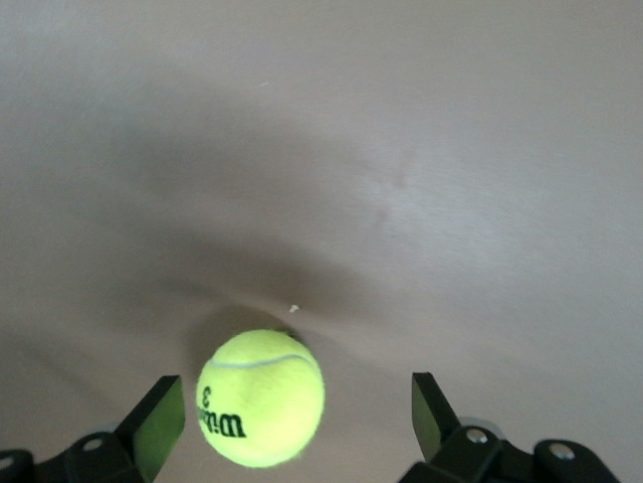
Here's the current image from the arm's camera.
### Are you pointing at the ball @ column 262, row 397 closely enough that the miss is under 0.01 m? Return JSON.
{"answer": false}

